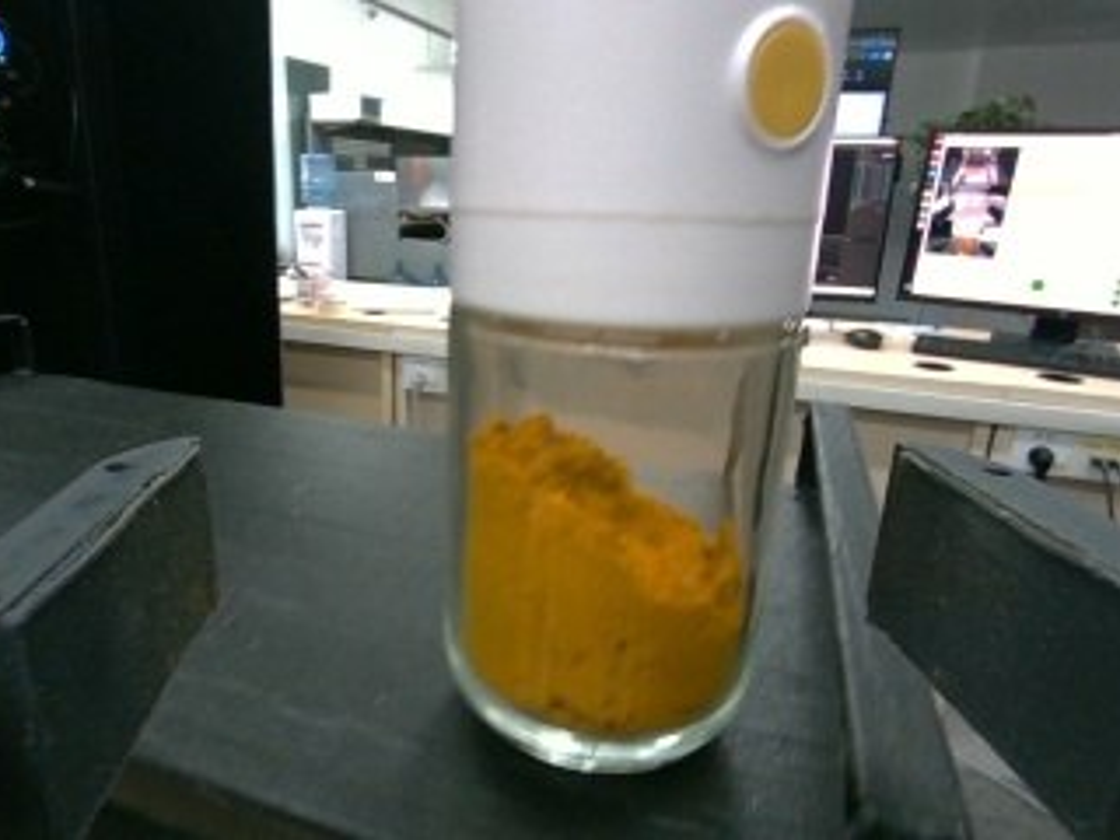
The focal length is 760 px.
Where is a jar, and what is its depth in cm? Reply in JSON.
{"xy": [638, 173], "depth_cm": 11.1}
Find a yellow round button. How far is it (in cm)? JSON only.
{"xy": [789, 61], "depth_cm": 10.9}
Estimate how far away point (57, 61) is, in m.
1.265
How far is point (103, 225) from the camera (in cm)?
140.3
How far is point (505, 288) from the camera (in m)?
0.123
